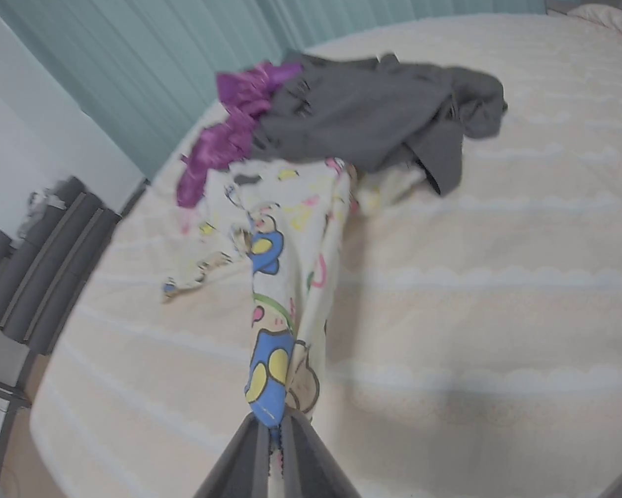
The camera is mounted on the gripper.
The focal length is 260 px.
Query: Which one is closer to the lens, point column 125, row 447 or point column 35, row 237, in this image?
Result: That would be point column 125, row 447.
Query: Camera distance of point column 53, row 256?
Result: Close to 116 cm.
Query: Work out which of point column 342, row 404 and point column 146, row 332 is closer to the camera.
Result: Point column 342, row 404 sits closer.
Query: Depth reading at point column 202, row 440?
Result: Depth: 16 cm.
